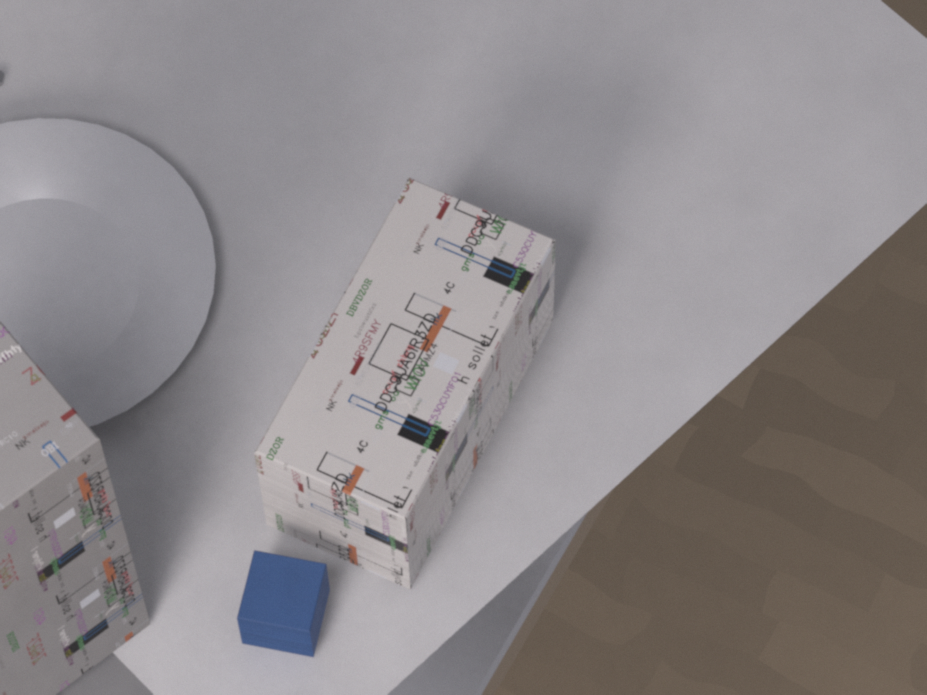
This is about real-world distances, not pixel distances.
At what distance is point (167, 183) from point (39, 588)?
0.755 ft

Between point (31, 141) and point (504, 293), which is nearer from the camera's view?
point (504, 293)

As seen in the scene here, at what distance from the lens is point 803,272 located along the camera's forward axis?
1331mm

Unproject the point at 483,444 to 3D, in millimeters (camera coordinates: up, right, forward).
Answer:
(-38, 8, 1290)

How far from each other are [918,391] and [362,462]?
117.4 cm

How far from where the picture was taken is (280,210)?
53.01 inches

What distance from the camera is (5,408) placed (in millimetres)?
1112

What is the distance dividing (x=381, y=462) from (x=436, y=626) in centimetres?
8.4

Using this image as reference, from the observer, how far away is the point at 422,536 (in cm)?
125.2

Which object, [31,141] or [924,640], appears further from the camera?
[924,640]

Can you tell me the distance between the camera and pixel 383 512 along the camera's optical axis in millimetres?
1212

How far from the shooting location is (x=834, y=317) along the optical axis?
236.1cm

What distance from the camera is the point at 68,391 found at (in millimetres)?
1300

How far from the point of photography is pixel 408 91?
1.37m

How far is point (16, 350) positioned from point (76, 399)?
177 millimetres

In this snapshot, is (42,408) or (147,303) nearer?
(42,408)

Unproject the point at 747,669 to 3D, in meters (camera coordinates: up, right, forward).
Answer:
(-0.221, 0.195, 2.245)

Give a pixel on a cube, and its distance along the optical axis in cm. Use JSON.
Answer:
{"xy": [283, 603], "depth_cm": 124.1}
